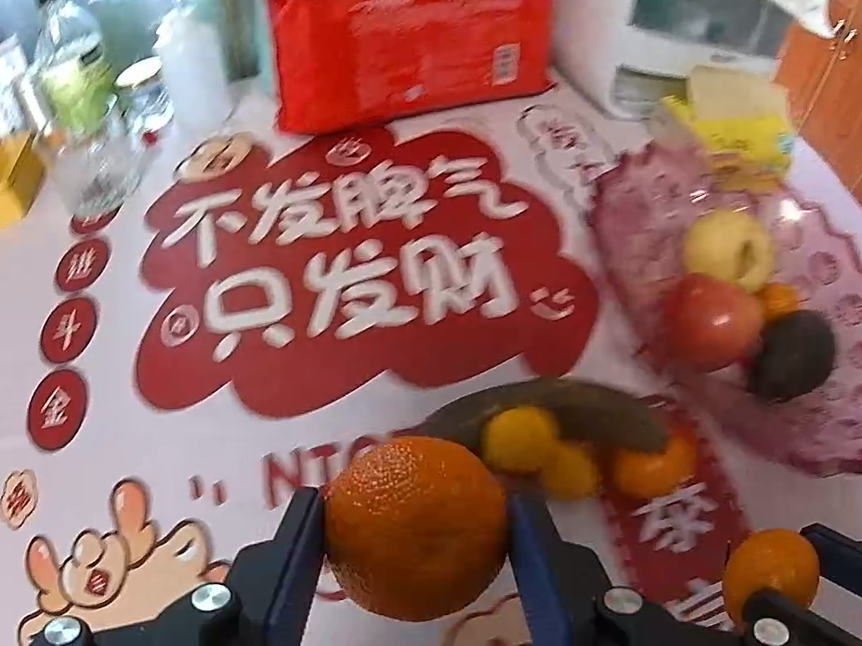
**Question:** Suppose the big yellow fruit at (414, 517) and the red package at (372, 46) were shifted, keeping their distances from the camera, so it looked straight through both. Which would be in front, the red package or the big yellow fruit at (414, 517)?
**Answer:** the big yellow fruit

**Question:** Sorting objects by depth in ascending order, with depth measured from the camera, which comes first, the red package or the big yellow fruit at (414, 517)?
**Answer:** the big yellow fruit

